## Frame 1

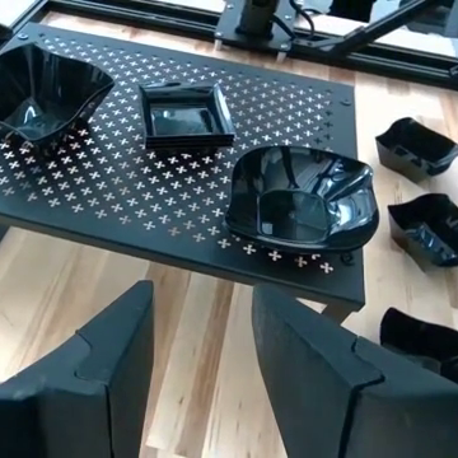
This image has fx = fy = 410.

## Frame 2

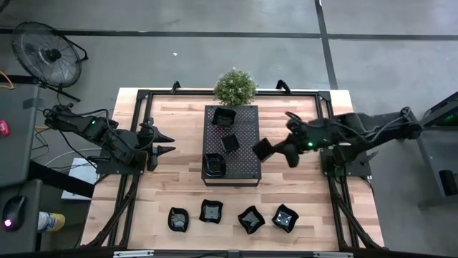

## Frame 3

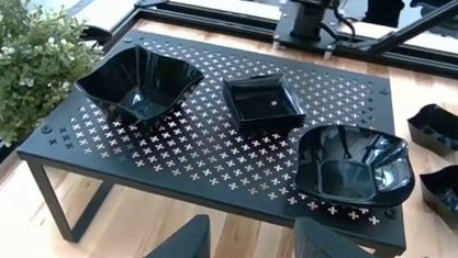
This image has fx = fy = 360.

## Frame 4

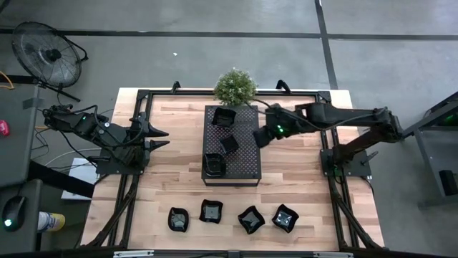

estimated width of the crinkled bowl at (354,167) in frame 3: 8.6 centimeters
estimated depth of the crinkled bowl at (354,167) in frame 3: 28.8 centimeters
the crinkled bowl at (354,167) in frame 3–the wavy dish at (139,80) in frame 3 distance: 22.2 centimeters
